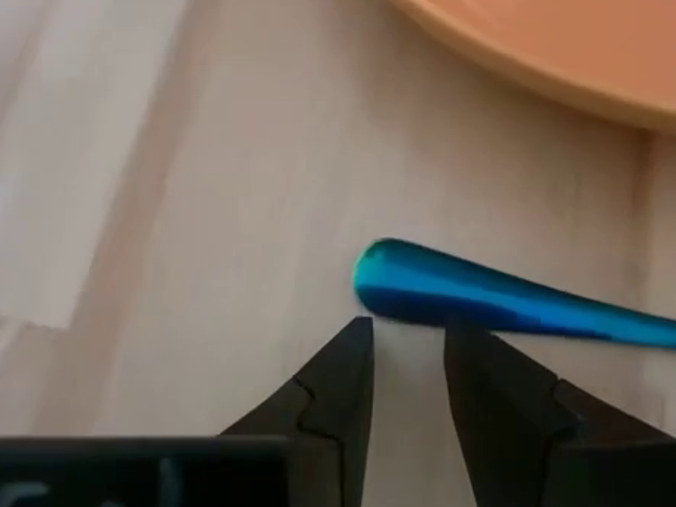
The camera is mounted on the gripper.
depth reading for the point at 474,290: 98 millimetres
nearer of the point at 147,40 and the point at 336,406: the point at 336,406
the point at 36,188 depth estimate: 126 millimetres
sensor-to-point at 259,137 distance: 118 millimetres
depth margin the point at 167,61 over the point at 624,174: 28 millimetres
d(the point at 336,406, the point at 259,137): 73 millimetres
